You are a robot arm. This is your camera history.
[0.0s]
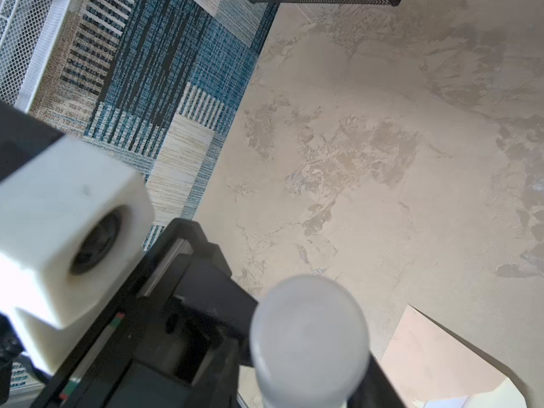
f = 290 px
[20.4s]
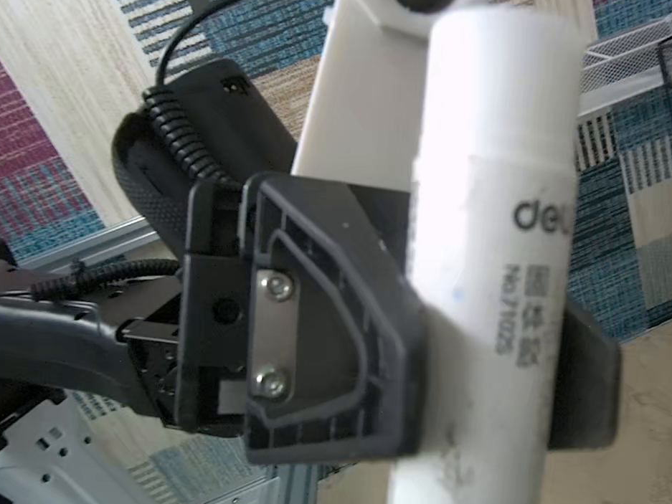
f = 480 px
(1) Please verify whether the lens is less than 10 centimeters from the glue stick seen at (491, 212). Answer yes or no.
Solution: yes
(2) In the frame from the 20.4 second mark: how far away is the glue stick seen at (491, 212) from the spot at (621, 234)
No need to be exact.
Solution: I get 73 centimeters.
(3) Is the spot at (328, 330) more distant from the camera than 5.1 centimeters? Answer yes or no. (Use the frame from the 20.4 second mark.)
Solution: yes
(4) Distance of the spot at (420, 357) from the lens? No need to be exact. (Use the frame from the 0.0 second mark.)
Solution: Depth: 34 centimeters.
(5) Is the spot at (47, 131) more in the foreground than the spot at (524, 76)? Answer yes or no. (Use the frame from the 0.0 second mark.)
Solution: yes
